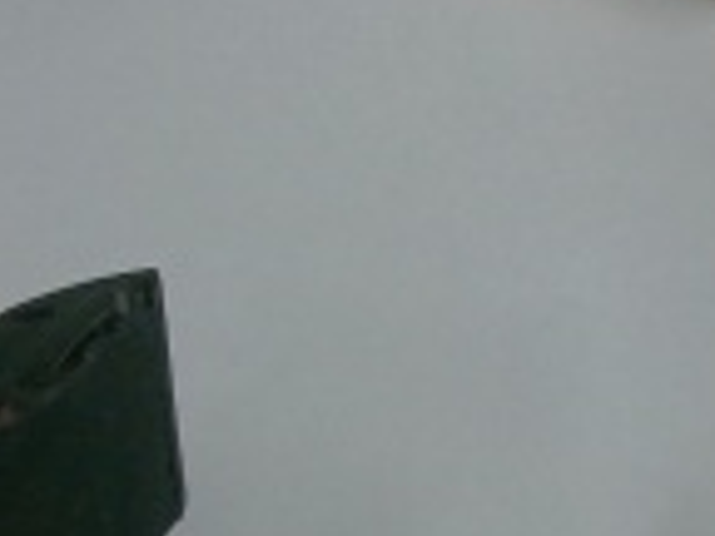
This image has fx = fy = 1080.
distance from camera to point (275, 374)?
0.207 m
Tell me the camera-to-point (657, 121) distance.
0.273 m
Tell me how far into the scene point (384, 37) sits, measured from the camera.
0.286 m
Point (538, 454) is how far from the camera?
0.198 m
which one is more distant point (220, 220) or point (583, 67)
Point (583, 67)
